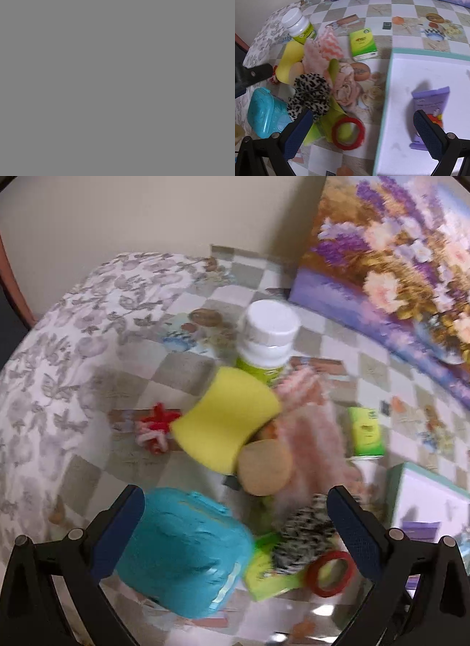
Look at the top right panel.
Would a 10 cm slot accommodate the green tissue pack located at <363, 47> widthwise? yes
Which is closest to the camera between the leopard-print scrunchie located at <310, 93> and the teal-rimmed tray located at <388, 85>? the leopard-print scrunchie
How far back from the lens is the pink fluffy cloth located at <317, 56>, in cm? ~18.3 cm
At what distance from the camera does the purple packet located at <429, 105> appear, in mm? ~150 mm
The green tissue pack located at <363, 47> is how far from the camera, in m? ~0.224 m
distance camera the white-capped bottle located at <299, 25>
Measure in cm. ~22.6 cm
